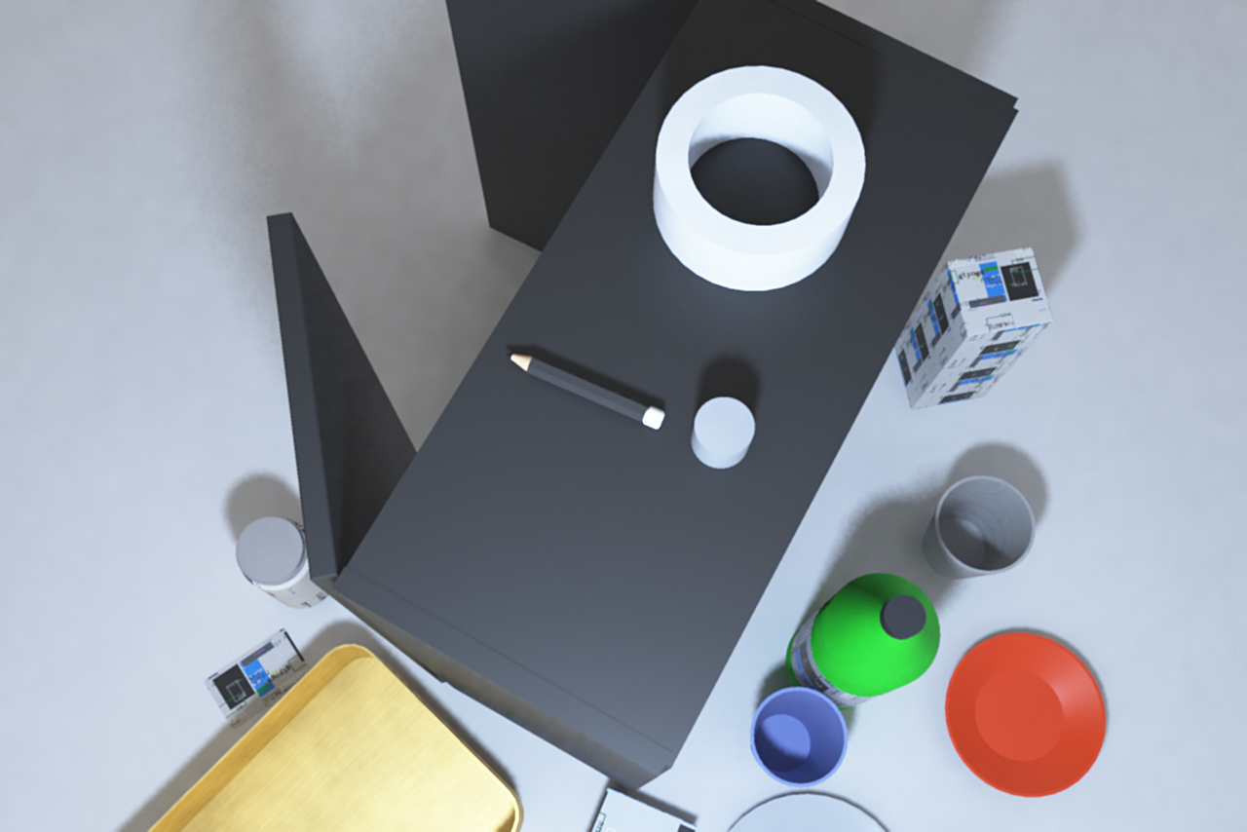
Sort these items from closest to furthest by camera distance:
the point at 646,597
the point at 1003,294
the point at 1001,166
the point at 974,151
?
the point at 646,597, the point at 974,151, the point at 1003,294, the point at 1001,166

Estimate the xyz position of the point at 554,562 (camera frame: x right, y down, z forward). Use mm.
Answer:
(-35, 75, 685)

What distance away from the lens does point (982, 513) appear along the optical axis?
1254 mm

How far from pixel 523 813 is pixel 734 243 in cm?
69.4

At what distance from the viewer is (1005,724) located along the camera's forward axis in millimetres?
1230

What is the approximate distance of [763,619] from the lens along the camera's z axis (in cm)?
125.8

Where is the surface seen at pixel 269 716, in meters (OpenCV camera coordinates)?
(-0.302, 0.257, 1.147)

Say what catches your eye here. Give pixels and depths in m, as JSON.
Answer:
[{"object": "bottle", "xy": [865, 641], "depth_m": 0.985}, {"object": "jar", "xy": [278, 561], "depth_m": 1.130}]

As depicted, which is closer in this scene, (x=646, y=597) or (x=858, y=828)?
(x=646, y=597)

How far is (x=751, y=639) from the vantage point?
125.2 centimetres

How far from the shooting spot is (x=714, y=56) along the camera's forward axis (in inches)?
30.23

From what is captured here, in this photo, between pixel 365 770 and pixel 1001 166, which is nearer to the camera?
pixel 365 770

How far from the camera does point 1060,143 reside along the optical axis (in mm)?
1402

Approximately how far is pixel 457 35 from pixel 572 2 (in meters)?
0.153

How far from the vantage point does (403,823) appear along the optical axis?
1.199 meters

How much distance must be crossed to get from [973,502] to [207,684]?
724 millimetres

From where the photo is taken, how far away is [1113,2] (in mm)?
1450

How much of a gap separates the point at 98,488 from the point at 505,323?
723 mm
